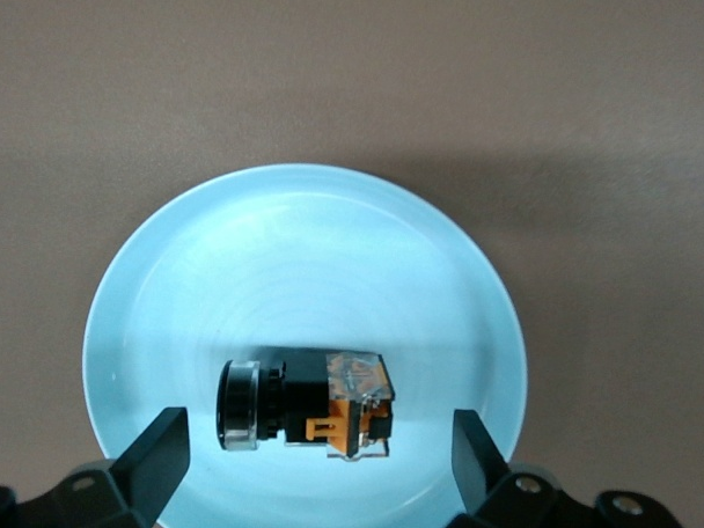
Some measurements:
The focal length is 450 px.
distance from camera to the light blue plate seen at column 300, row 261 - 19 centimetres
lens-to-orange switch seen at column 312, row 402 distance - 17 centimetres
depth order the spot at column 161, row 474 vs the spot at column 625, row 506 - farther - the spot at column 161, row 474
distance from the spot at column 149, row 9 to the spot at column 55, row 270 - 12 centimetres
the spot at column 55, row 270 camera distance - 20 centimetres
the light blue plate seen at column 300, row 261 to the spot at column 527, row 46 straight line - 13 centimetres
